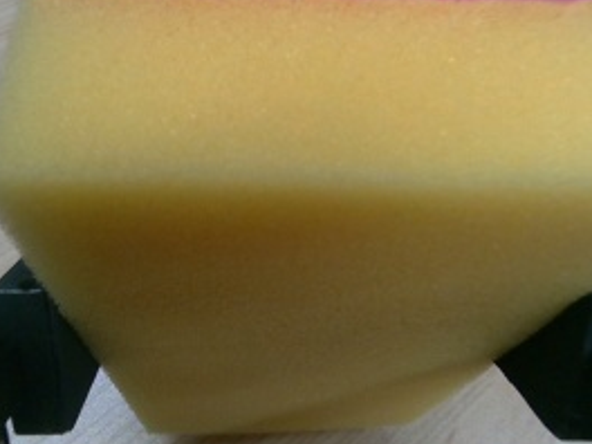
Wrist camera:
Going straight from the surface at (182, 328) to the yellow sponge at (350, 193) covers 1.3 in.
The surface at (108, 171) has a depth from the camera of 1.3 in.
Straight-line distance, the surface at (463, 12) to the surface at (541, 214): 0.8 in.
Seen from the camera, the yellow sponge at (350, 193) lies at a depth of 1.5 in.
